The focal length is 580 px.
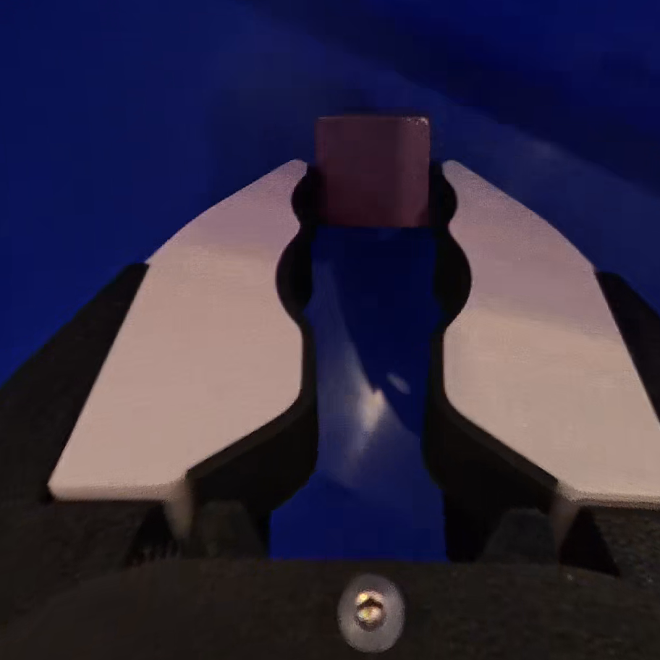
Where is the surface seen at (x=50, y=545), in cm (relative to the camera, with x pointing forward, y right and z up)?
(6.6, -2.7, -1.9)

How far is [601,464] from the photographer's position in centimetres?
6.8

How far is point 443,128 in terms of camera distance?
0.486 ft

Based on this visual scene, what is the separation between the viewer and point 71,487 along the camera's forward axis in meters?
0.07

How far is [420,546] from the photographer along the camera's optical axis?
0.21 metres

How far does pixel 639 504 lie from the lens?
0.214 feet

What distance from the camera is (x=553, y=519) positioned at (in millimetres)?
67

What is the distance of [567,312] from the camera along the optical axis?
0.09 metres

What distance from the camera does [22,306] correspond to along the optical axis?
205 millimetres

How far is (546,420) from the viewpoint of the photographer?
0.07 meters
